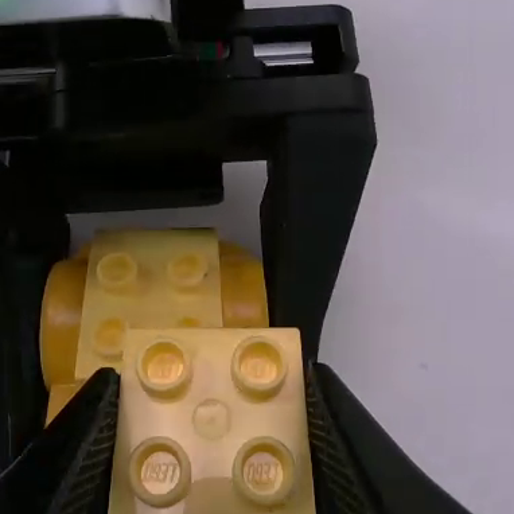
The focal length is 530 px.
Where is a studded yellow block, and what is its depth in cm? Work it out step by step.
Pixel: (211, 419)
Opposite edges: (119, 424), (306, 424)
Apparent size = 306 - 119 = 187 px
Real size ≈ 3.2 cm
Depth = focal length * real size / apparent size = 530 * 3.2 / 187 = 9.1 cm
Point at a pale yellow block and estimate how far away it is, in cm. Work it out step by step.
Pixel: (151, 279)
Opposite edges: (84, 305), (220, 301)
Apparent size = sqrt((220 - 84)^2 + (305 - 301)^2) = 136 px
Real size ≈ 3.1 cm
Depth = focal length * real size / apparent size = 530 * 3.1 / 136 = 12.1 cm
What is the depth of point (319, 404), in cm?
8.2
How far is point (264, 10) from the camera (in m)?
0.120
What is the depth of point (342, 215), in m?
0.111
